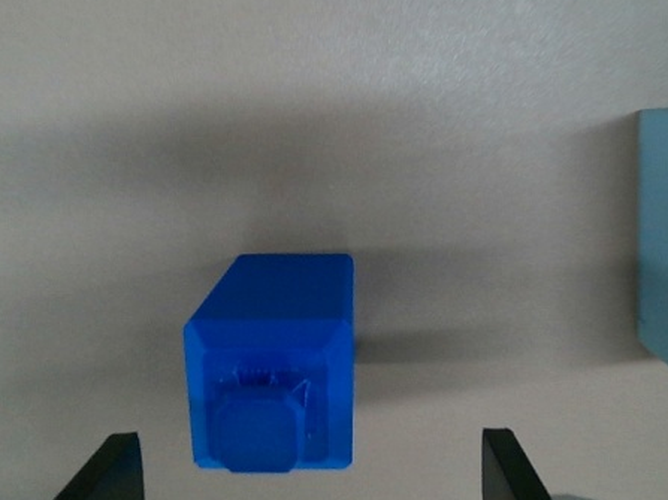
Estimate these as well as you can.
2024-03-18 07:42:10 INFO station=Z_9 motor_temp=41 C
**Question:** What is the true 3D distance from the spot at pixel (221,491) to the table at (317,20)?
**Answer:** 7.7 inches.

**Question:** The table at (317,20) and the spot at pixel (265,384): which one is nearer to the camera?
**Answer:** The spot at pixel (265,384).

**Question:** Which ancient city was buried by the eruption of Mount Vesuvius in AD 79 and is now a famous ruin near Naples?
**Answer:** Pompeii

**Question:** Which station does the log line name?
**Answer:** The log line names station Z_9.

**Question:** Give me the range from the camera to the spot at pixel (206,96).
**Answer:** 8.2 inches.

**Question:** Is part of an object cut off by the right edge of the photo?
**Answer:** Yes, an object is only partly in view at the right edge.

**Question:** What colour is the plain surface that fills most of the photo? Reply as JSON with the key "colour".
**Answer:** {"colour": "grey"}

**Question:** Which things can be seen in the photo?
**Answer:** A blue block-like object with a raised square part, part of a pale blue object, two dark gripper fingertips and a grey surface are in view.

